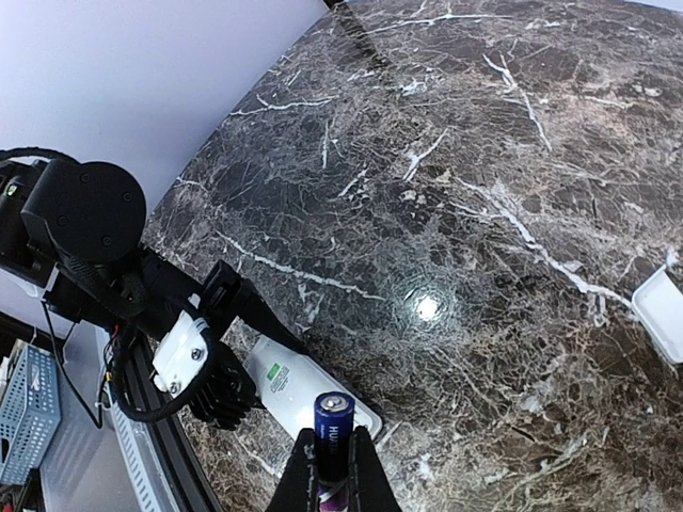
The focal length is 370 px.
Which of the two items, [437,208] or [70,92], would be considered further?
[70,92]

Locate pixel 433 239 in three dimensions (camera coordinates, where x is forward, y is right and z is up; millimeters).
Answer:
(285, 82, 14)

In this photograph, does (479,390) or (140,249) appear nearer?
(479,390)

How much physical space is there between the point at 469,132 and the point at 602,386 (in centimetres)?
24.5

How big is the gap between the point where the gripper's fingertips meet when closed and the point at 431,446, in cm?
15.4

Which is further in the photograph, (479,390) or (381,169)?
(381,169)

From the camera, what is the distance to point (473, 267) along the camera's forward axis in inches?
10.07

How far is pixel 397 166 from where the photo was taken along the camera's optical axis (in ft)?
1.128

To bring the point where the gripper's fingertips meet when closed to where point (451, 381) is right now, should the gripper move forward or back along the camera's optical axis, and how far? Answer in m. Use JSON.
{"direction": "forward", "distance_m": 0.133}

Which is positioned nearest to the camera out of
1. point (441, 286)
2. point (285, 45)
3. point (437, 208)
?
point (441, 286)

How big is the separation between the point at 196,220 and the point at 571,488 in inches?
21.21

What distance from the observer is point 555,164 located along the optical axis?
24.9cm

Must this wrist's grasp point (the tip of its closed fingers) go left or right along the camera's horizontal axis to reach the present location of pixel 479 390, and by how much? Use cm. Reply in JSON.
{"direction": "right", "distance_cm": 9.5}

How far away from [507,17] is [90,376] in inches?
33.12

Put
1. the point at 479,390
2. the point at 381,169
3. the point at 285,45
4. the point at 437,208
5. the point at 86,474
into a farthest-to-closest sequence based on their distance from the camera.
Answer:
the point at 285,45 → the point at 86,474 → the point at 381,169 → the point at 437,208 → the point at 479,390

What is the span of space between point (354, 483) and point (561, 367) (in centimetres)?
18.5

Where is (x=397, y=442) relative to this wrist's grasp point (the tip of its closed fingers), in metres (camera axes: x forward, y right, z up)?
(0.133, 0.045, -0.075)

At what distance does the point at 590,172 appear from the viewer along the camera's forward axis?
22.9 centimetres

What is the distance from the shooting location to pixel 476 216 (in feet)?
0.893

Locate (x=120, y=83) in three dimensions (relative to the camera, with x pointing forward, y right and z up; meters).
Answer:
(0.551, -0.394, 0.323)

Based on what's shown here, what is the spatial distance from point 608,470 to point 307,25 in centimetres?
89.6

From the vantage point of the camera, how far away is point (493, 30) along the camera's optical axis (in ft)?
1.181

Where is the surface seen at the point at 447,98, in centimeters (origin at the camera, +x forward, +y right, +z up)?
(34.9, 12.3, 16.7)

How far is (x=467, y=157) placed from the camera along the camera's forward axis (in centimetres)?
30.1

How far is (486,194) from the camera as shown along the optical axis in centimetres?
27.5

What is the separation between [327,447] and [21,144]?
733mm

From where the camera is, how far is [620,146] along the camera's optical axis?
0.220 m
